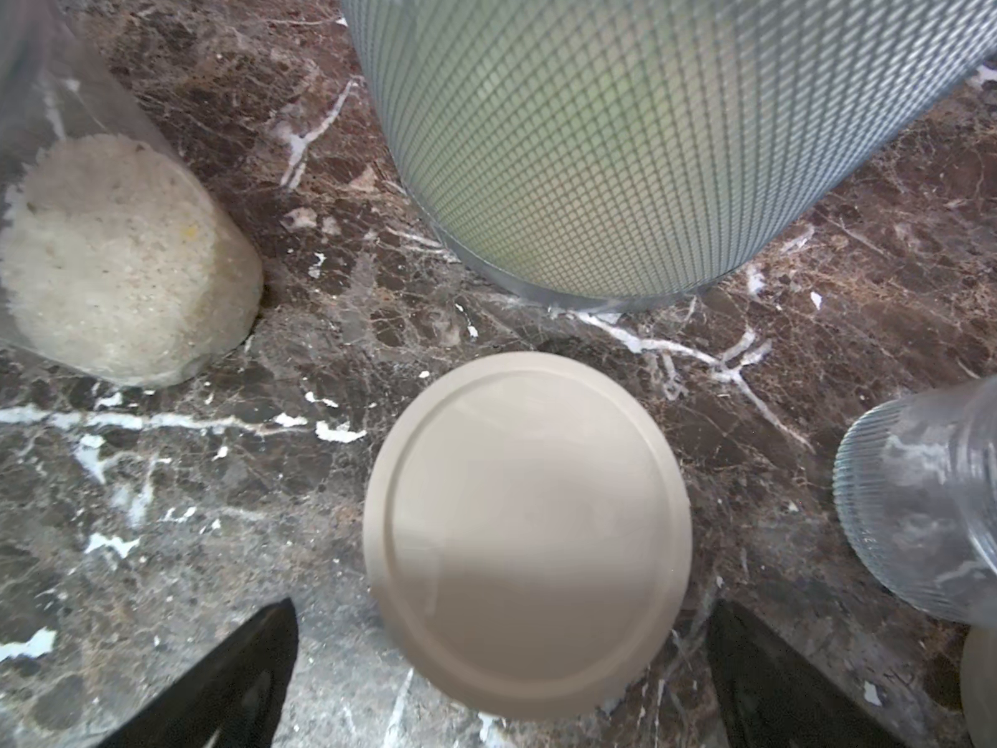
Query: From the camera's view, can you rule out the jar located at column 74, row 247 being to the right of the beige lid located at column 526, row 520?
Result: yes
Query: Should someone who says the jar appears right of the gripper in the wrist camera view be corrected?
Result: yes
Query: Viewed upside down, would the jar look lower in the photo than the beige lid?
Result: yes
